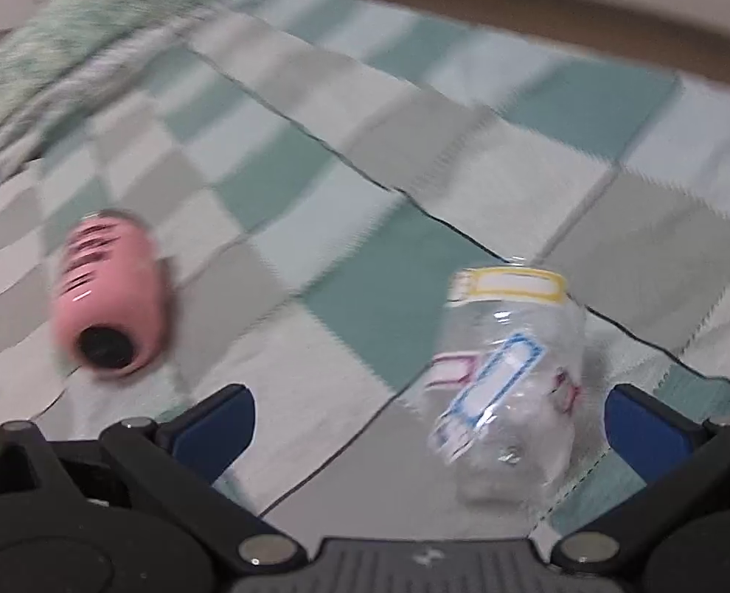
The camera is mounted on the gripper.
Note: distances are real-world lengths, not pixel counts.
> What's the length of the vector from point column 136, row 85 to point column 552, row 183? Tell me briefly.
Estimated: 681 mm.
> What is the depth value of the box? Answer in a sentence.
I don't see the box anywhere in the frame.
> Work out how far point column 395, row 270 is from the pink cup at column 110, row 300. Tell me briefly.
Looks like 187 mm.
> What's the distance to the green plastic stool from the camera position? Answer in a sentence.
I can't tell, because I don't see any green plastic stool.
